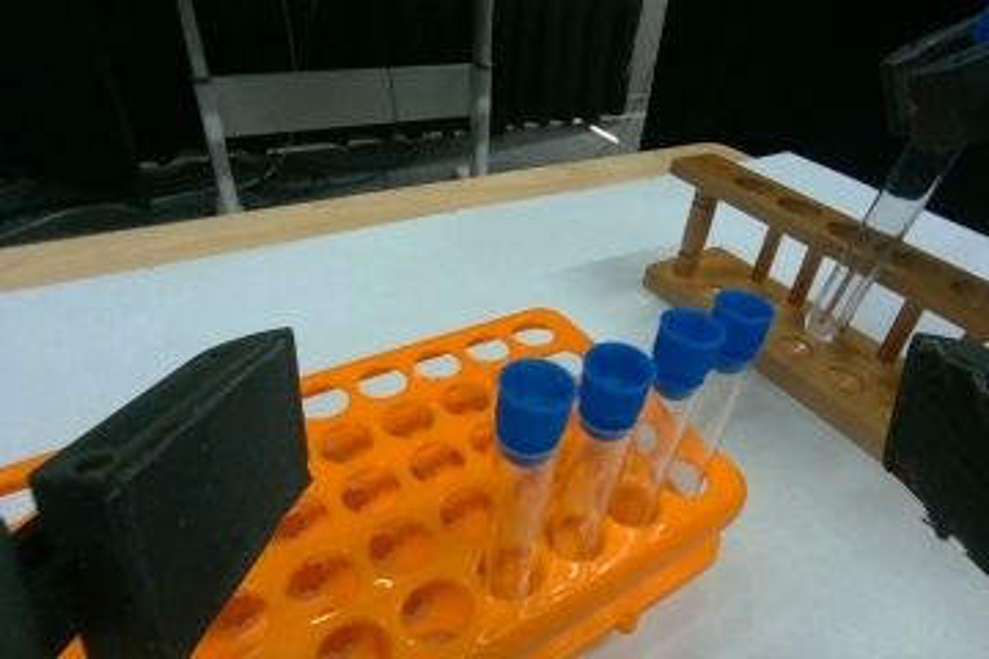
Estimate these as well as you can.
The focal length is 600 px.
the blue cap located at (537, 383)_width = 1.4 cm.
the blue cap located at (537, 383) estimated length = 2.3 cm.
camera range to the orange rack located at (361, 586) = 15.7 cm.
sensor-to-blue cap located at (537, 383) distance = 12.6 cm.
